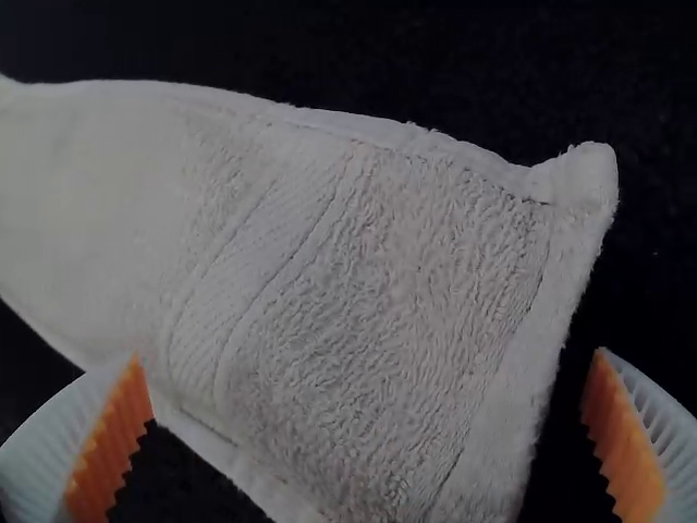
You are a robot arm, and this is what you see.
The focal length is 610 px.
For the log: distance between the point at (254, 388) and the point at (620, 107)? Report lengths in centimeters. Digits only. 11.0
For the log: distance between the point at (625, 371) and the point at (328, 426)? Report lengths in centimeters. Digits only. 6.2
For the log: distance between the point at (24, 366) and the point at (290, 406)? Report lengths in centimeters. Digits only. 16.9
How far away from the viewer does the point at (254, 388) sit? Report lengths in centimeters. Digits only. 13.3
